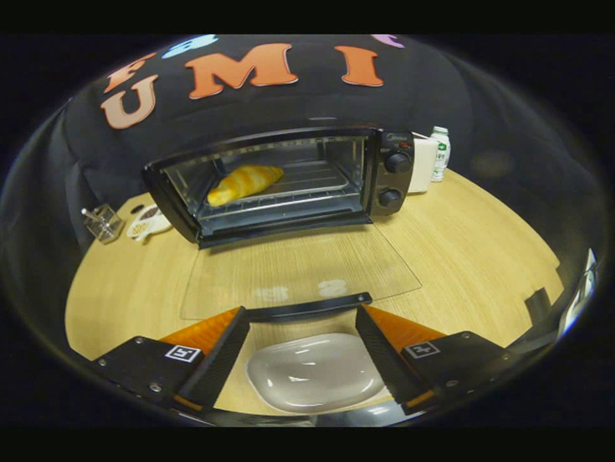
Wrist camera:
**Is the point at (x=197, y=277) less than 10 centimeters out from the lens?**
No

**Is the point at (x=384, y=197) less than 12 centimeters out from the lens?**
No

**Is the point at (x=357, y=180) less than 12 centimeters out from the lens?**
No

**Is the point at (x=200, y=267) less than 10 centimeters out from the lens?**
No

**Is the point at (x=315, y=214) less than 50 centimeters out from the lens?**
Yes

